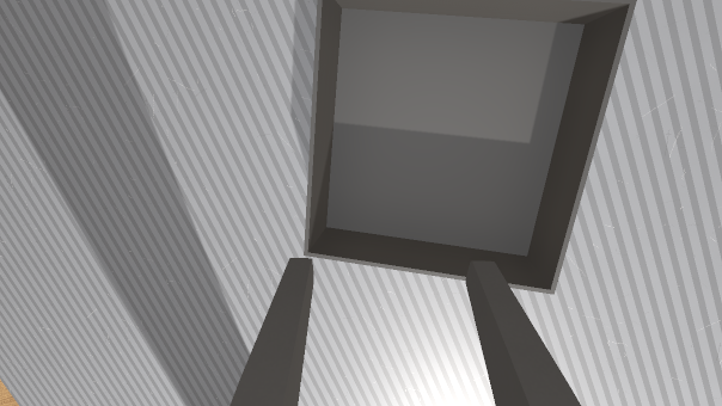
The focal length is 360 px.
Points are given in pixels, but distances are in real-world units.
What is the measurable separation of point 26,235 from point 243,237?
23.5 cm

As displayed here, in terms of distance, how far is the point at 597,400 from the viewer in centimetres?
31.8

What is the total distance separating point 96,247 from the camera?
356 mm

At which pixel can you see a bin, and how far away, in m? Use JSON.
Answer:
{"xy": [457, 127], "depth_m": 0.272}

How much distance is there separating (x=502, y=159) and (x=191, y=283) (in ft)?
0.991

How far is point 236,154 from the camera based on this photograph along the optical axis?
30.8cm

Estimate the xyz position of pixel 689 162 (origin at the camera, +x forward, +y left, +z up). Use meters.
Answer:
(0.257, -0.231, 0.028)

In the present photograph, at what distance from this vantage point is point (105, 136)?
1.056ft

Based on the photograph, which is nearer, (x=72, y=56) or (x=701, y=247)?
(x=701, y=247)

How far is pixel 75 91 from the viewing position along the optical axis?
31.4cm

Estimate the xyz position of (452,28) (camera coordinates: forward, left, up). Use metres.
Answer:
(0.254, -0.064, 0.122)

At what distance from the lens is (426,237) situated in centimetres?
29.8

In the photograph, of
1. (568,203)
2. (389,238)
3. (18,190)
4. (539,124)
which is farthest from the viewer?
(18,190)

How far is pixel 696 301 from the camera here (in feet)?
0.926

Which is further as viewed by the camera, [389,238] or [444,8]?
[389,238]

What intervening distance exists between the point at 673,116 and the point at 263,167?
30.4 centimetres

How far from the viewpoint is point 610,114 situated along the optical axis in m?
0.257

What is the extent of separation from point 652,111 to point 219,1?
323 mm
